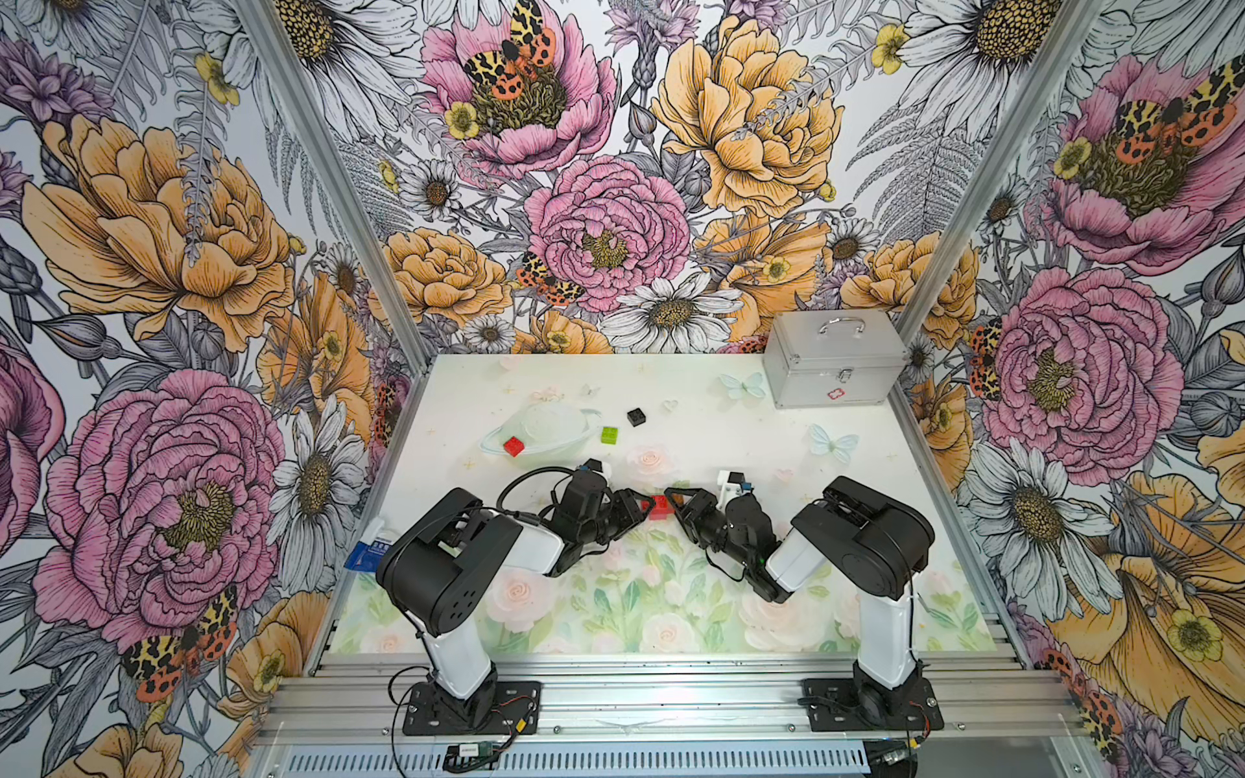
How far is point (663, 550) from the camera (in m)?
0.924
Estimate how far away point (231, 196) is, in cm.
68.5
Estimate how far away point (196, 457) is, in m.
0.632
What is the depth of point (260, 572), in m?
0.738
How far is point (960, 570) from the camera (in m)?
0.907
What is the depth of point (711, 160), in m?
0.904
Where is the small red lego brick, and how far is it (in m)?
(513, 445), 1.066 m
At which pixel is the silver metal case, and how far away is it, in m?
(833, 358), 1.053 m
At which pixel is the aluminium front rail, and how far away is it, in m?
(585, 698), 1.138 m
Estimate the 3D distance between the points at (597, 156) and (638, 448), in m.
0.580
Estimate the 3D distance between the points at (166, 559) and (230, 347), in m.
0.279
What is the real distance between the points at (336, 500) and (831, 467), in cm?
98.6
